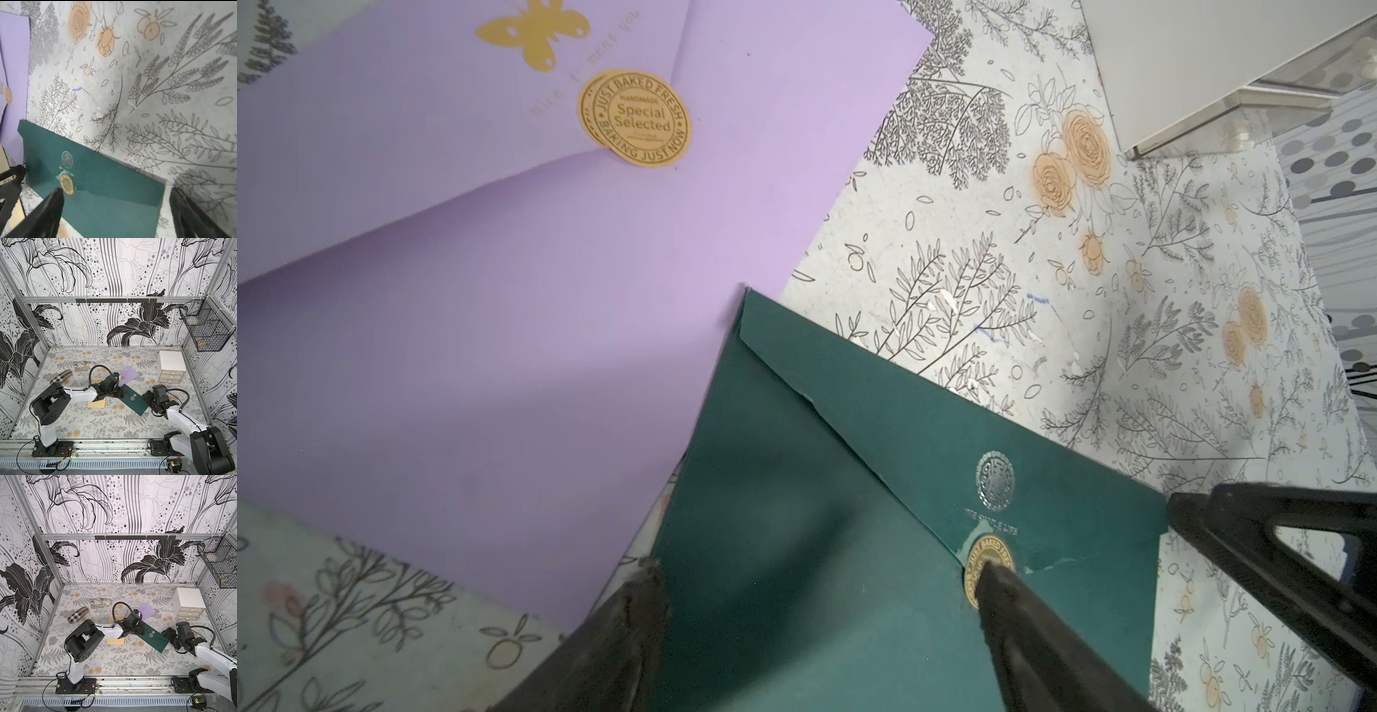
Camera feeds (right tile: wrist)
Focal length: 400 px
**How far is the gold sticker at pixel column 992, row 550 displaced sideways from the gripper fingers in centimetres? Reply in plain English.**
6.5 centimeters right, roughly.

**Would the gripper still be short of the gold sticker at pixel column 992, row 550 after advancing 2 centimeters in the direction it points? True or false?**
true

